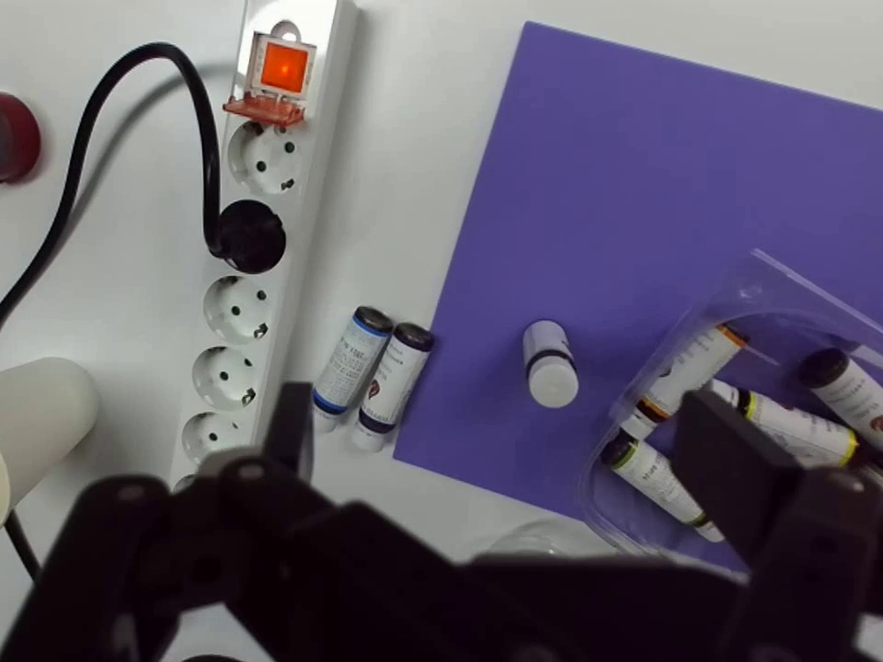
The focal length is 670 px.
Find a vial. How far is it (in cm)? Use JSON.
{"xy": [554, 384], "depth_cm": 31.1}
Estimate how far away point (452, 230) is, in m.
0.38
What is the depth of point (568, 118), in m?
0.35
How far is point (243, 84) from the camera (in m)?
0.34
